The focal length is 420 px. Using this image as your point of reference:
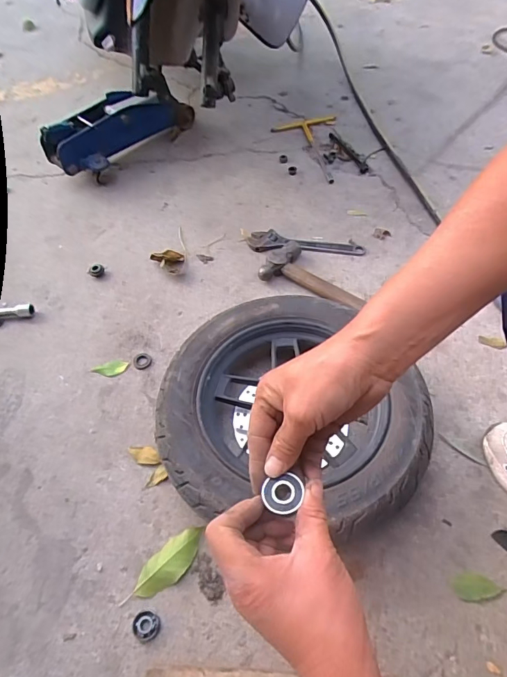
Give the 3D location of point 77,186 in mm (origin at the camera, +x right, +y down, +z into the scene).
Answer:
(-422, -364, 1012)

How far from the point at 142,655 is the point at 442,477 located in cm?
45.0

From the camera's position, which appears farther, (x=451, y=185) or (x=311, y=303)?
(x=451, y=185)

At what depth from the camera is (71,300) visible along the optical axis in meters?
0.821

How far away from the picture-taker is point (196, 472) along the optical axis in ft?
1.728

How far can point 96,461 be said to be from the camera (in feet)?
2.082

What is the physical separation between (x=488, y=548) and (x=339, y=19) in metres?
1.542

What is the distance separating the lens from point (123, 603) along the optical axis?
0.527m

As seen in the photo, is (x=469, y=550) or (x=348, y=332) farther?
(x=469, y=550)

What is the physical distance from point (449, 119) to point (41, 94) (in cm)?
114.0

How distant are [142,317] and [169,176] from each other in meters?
0.415

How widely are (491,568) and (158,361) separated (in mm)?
566

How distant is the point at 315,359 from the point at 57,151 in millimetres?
926

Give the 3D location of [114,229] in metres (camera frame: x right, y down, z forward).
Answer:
(-0.308, -0.242, 0.939)

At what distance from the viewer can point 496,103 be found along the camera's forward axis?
109.6 centimetres

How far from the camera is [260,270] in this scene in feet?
2.663

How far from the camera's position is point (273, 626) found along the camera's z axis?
25.2cm

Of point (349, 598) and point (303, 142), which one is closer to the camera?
point (349, 598)

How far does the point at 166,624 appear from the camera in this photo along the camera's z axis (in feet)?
1.682

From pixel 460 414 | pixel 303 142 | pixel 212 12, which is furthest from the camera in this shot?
pixel 303 142

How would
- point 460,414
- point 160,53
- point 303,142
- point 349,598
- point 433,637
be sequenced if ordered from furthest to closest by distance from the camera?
point 303,142
point 160,53
point 460,414
point 433,637
point 349,598

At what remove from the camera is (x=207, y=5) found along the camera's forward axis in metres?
0.774

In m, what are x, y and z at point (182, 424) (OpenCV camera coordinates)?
(-0.096, 0.115, 0.567)
